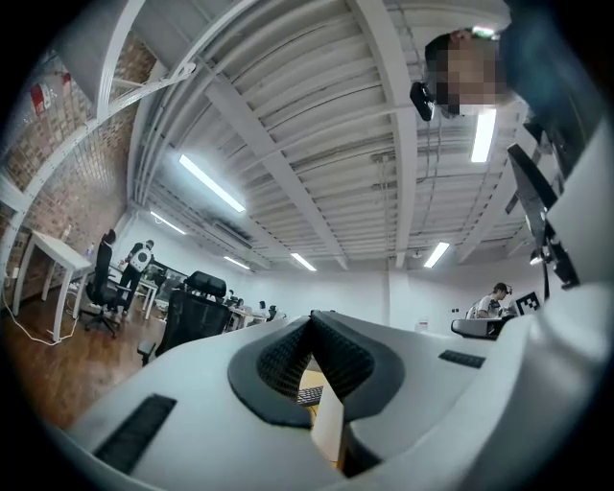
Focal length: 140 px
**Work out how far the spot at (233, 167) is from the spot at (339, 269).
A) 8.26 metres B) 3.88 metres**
B

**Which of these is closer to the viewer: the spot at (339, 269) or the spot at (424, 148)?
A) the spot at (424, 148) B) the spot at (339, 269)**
A

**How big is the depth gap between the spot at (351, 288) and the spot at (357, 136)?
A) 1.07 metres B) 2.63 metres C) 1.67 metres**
B

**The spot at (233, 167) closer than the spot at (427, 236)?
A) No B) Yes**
B

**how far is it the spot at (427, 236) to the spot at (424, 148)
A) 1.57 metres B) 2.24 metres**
B

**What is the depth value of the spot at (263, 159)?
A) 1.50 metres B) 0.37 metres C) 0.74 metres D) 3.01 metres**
A

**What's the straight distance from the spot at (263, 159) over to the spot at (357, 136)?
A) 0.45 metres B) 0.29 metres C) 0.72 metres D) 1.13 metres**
D

